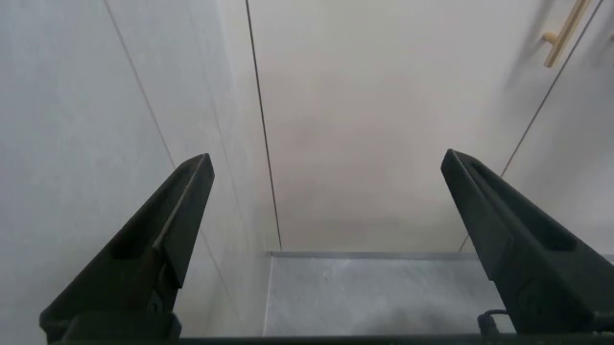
Looking at point (247,116) and point (399,266), the one further back is point (399,266).
Looking at point (413,250) and point (475,92), the one further back is point (413,250).
The distance from the camera to point (483,80) is 46.7cm.
Point (483,80) and point (399,58) are 13.7cm apart.
Measured from the camera, point (399,58) is 44.7cm away.
Looking through the camera, point (399,26) is about 41.6cm away.
